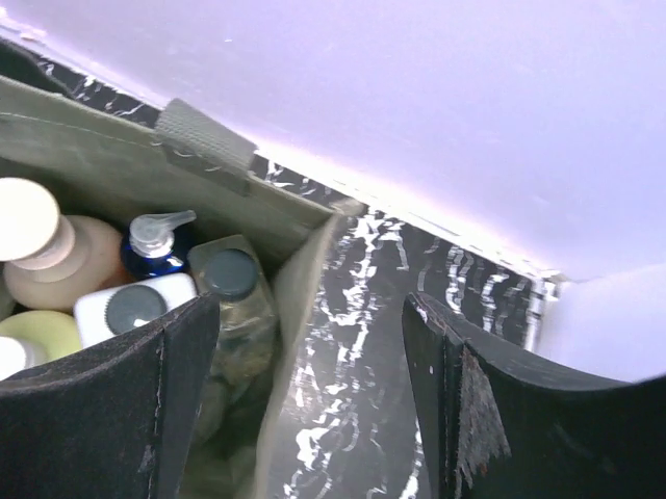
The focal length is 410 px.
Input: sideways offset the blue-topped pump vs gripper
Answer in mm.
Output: 110 mm left, more or less.
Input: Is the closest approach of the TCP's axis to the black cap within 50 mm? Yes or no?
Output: No
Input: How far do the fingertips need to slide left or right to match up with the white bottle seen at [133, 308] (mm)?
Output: Estimate: 114 mm left.
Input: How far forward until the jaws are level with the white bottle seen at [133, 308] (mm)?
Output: The white bottle seen at [133, 308]: 53 mm.
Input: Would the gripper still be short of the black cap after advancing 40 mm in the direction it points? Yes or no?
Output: Yes
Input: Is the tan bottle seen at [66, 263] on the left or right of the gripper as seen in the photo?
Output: Pretty sure it's left.
